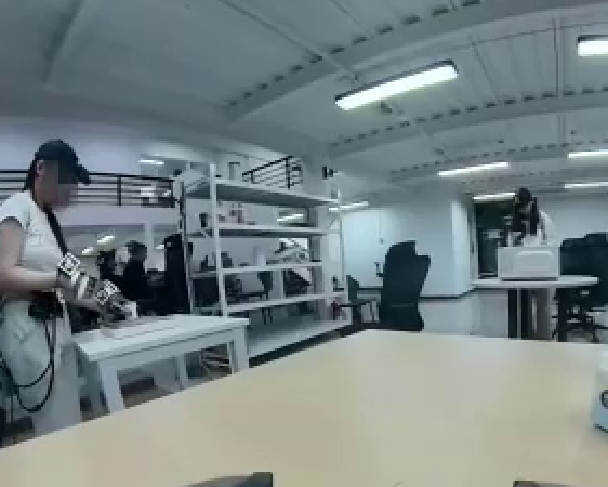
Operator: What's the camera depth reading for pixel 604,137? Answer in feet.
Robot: ~12.1ft
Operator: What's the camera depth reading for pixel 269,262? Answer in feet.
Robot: ~12.9ft
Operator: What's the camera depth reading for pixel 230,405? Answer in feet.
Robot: ~1.4ft
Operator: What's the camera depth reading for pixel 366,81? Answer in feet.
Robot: ~11.0ft
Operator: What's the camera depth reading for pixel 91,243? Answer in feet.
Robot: ~23.6ft
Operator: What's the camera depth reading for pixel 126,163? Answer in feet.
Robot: ~23.7ft
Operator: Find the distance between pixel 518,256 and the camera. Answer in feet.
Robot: ~6.6ft
